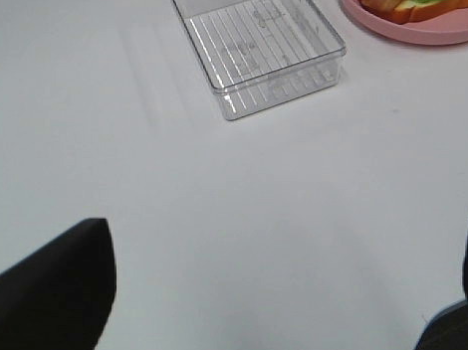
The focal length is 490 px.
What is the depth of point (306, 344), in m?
0.338
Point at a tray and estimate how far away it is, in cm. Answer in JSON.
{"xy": [268, 50], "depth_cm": 53.6}
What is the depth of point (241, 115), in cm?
47.4
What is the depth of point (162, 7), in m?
0.594
